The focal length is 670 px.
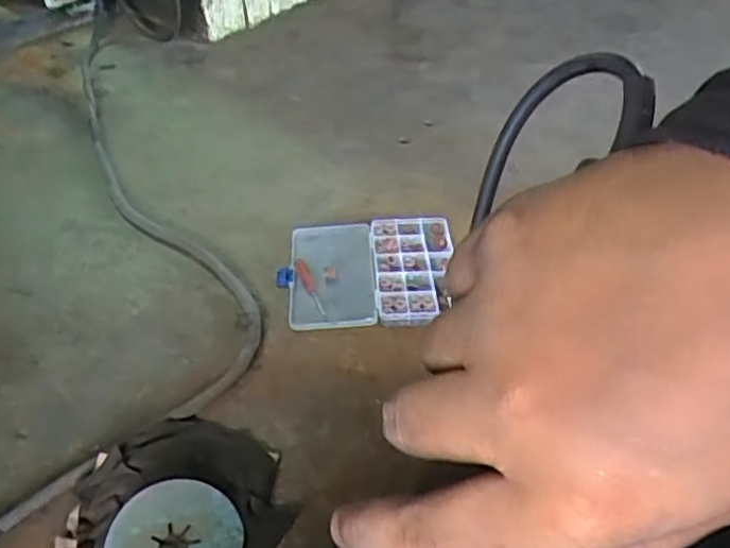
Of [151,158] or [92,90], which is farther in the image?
[92,90]

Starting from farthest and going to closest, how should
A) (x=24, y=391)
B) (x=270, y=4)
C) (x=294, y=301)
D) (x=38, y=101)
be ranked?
(x=270, y=4) > (x=38, y=101) > (x=294, y=301) > (x=24, y=391)

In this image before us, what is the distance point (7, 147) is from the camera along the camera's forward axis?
3.357 ft

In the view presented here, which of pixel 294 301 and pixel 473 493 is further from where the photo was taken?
pixel 294 301

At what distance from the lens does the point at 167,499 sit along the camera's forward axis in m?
0.57

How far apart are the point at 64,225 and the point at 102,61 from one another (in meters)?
0.48

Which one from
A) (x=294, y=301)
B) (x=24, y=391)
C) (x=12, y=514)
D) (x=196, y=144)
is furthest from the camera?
(x=196, y=144)

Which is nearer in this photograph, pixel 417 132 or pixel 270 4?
pixel 417 132

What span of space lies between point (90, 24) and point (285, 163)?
0.66 metres

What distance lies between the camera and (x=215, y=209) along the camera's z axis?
916 millimetres

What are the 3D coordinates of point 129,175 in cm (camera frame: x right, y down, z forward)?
(-33.8, -14.1, 96.6)

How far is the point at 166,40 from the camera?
4.342 ft

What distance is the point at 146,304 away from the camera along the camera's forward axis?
772mm

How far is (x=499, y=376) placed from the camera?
0.15m

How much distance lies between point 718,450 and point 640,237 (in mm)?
44

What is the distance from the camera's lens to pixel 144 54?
1253mm

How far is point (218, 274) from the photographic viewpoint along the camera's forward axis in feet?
2.65

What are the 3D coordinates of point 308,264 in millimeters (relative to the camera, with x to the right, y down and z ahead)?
(-69, -11, 818)

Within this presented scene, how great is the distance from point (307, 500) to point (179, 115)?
66.7 cm

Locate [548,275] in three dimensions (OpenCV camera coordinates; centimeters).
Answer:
(4.0, 0.0, 14.6)

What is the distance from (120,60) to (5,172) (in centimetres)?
36.3

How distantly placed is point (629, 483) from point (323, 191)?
819mm

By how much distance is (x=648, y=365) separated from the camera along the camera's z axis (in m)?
0.13
